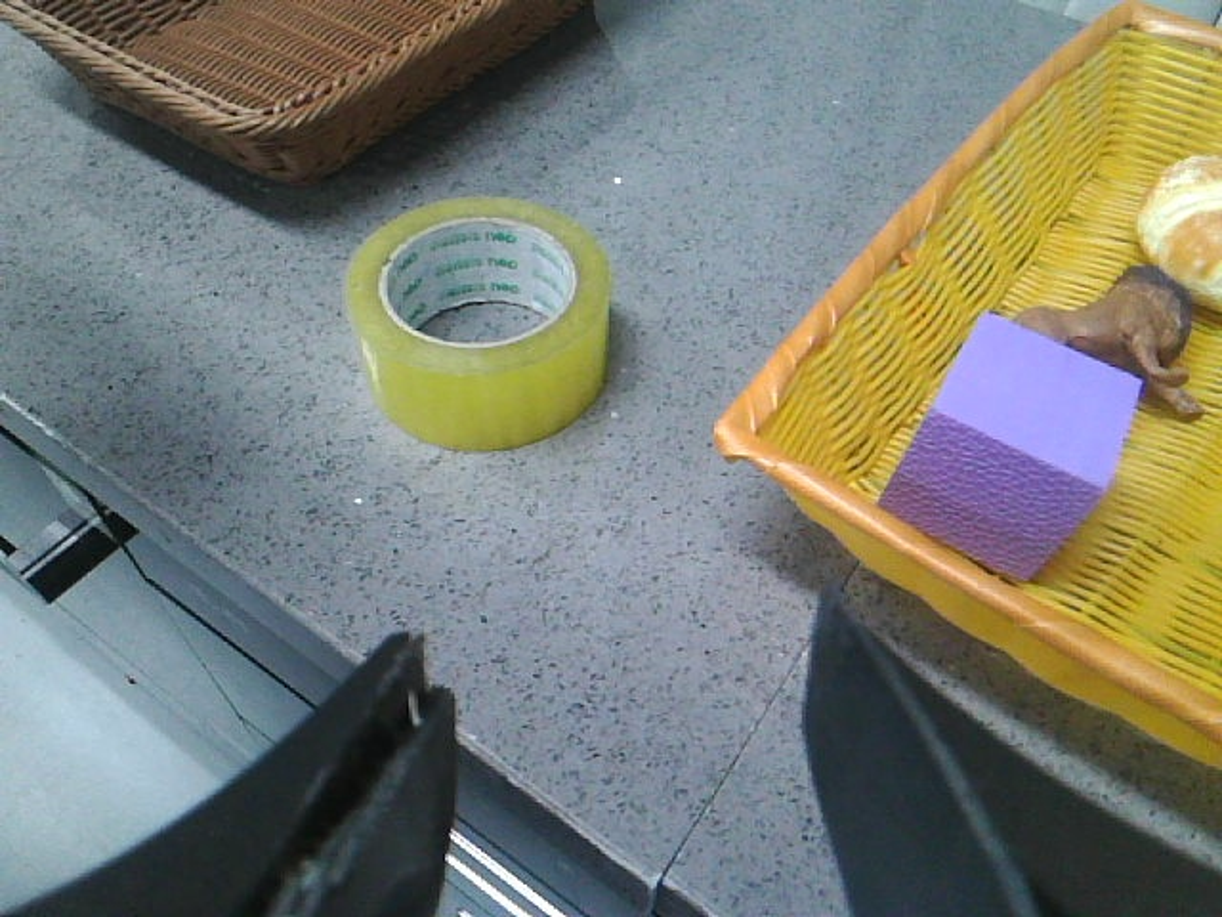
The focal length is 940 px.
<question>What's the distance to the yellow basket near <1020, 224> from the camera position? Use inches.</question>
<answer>~18.1 in.</answer>
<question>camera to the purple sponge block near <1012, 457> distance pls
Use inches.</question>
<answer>~12.2 in.</answer>
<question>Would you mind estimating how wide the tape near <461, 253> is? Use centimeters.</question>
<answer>~10.1 cm.</answer>
